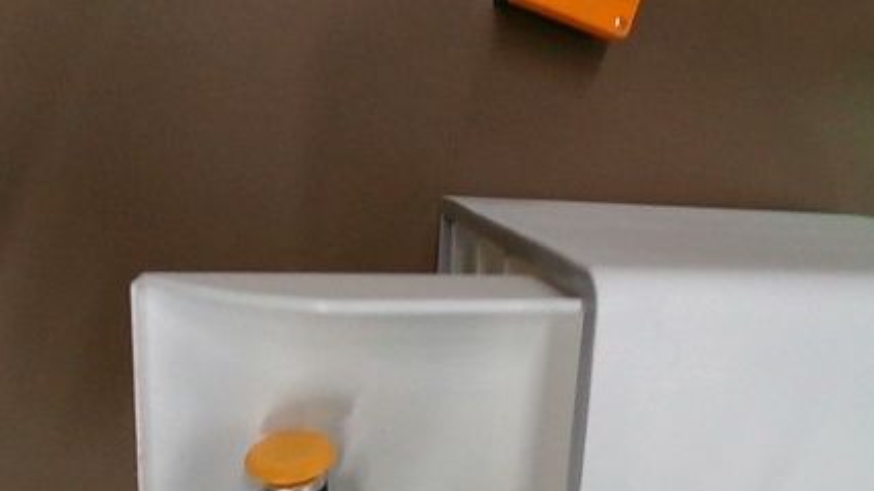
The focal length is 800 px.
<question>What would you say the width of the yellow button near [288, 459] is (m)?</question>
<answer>Approx. 0.037 metres.</answer>
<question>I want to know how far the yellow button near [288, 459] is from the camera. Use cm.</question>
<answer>Approx. 33.3 centimetres.</answer>
